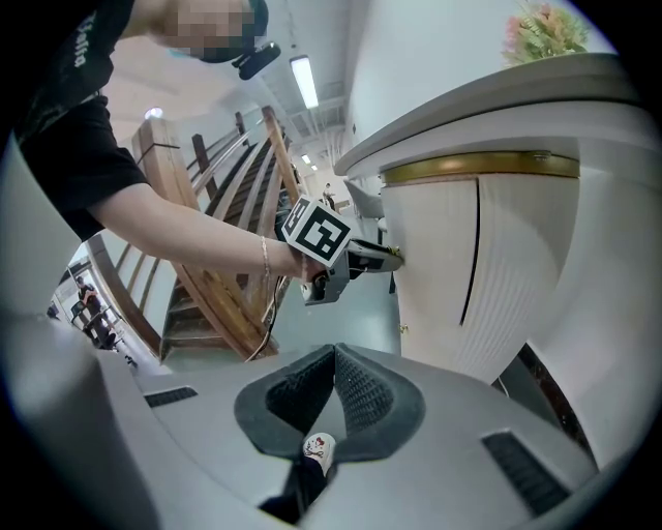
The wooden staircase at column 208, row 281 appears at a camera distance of 535 millimeters.
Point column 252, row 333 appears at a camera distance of 734 millimeters.
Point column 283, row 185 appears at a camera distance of 2420 millimeters.
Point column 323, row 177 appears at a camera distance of 3826 millimeters.
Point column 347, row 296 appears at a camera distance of 1226 millimeters.
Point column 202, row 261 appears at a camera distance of 178 millimeters.
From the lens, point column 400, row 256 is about 285 millimeters away.
